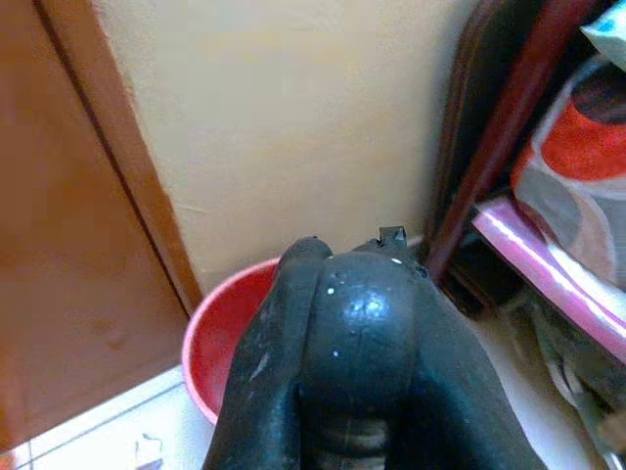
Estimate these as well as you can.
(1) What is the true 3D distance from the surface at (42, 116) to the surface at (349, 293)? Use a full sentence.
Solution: The surface at (42, 116) and the surface at (349, 293) sit about 43 centimeters from each other.
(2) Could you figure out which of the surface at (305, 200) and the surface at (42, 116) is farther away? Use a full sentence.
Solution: From the camera's viewpoint, the farther of the surface at (305, 200) and the surface at (42, 116) is the surface at (305, 200).
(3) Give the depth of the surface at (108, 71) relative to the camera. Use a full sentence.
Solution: The surface at (108, 71) lies at roughly 37 centimeters from the camera.
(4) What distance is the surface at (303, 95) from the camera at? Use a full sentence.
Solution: The camera is separated from the surface at (303, 95) by 50 centimeters.
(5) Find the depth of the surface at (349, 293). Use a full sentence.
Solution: Measured from the camera, the surface at (349, 293) is 6 centimeters away.
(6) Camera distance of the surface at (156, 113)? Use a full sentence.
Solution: From where the picture was taken, the surface at (156, 113) is about 43 centimeters away.
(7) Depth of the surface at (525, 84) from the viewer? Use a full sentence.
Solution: The depth of the surface at (525, 84) is 50 centimeters.
